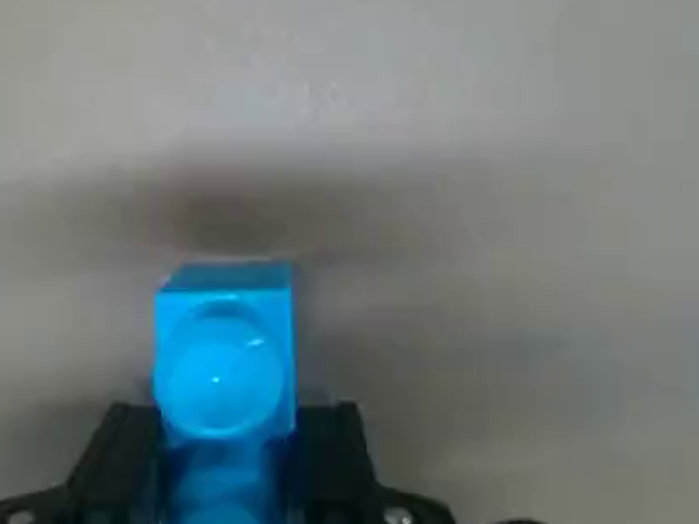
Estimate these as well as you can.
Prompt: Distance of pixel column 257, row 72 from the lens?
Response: 7.1 inches

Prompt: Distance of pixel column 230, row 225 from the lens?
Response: 7.3 inches

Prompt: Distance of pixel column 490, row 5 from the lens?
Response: 7.2 inches

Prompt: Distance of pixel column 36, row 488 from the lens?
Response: 7.4 inches

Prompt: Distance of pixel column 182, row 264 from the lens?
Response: 7.2 inches

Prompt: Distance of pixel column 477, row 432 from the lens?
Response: 7.9 inches

